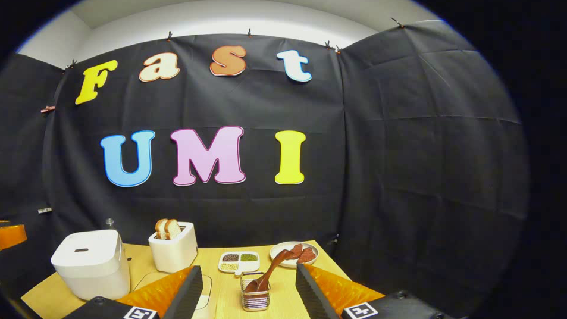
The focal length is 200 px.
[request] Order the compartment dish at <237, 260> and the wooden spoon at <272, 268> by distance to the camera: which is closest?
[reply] the wooden spoon
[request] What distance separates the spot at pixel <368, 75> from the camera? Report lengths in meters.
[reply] 0.972 m
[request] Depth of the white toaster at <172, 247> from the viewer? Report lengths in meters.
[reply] 0.490 m
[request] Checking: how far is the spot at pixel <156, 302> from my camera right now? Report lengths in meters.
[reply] 0.057 m
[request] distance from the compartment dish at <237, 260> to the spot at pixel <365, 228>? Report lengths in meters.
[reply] 0.717 m
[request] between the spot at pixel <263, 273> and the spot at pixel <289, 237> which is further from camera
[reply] the spot at pixel <289, 237>
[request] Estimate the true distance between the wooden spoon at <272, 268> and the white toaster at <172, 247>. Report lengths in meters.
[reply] 0.354 m
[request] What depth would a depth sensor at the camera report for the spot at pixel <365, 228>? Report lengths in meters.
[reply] 0.943 m
